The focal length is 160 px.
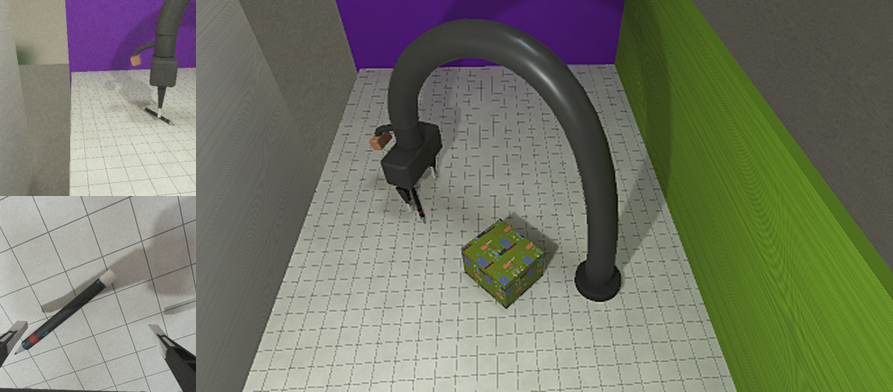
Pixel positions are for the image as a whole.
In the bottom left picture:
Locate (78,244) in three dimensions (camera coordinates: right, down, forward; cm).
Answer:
(-1.6, -4.1, 13.1)

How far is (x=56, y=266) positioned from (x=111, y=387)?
144 mm

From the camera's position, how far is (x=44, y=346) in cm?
15.8

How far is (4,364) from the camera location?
0.162 m

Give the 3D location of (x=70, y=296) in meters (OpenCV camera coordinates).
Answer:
(-0.026, 0.003, 0.144)

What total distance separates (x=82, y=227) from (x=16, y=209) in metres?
0.053

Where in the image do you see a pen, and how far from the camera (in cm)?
(68, 310), 13.7 cm

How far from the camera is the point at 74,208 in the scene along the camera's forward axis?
122 mm

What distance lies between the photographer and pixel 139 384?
0.180 meters

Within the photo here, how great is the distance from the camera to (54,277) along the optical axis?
13.7 cm

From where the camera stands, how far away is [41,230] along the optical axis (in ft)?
0.411

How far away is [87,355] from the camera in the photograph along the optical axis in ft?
0.538

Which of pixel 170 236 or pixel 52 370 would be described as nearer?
pixel 170 236

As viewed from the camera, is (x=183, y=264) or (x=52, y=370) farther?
(x=52, y=370)

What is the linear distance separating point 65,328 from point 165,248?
11.4 cm

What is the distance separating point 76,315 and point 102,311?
2.4cm

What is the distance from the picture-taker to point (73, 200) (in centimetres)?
12.1

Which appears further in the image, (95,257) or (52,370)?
(52,370)
